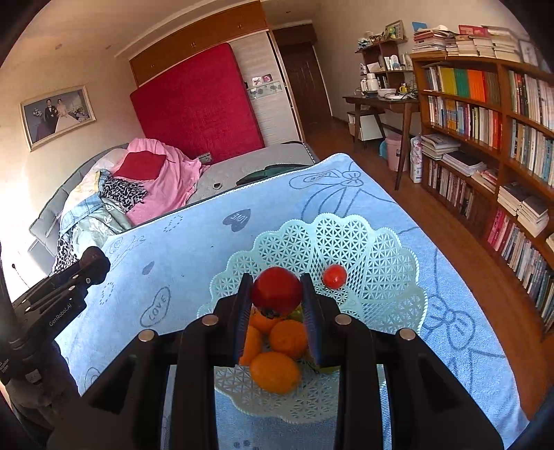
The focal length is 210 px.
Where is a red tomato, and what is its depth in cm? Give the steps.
Position in the image: (276, 290)
Opposite edges: (259, 310), (294, 274)
Size in pixels = sqrt((294 - 259)^2 + (310 - 274)^2) = 50 px
Real size: about 2.8 cm
Depth = focal length * real size / size in pixels = 210 * 2.8 / 50 = 11.8 cm
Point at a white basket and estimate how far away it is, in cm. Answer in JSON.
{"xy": [346, 242], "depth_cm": 23.5}
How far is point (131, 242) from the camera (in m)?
0.50
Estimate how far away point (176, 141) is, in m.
2.86
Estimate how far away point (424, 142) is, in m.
1.24
